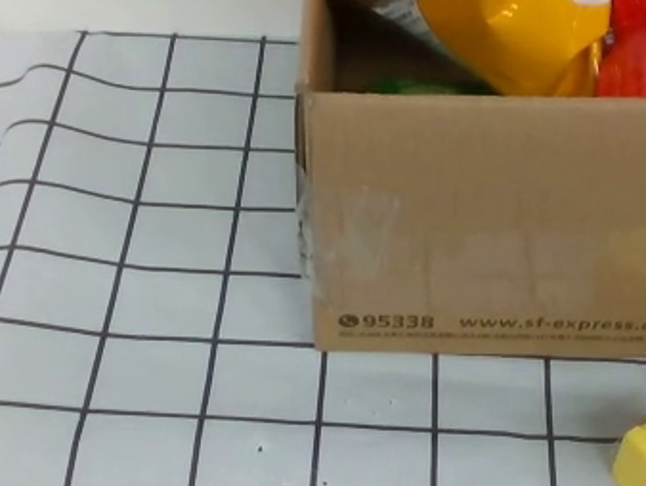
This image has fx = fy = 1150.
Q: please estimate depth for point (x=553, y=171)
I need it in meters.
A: Approximately 0.404 meters.
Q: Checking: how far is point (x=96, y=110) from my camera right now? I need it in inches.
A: Looks like 23.9 inches.
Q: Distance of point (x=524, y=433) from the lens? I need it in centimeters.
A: Depth: 47.3 centimeters.
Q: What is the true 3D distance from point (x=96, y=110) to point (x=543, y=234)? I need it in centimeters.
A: Estimated: 27.5 centimeters.
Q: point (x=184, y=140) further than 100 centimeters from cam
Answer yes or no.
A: no
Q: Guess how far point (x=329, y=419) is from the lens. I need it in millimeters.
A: 479 millimeters or so.
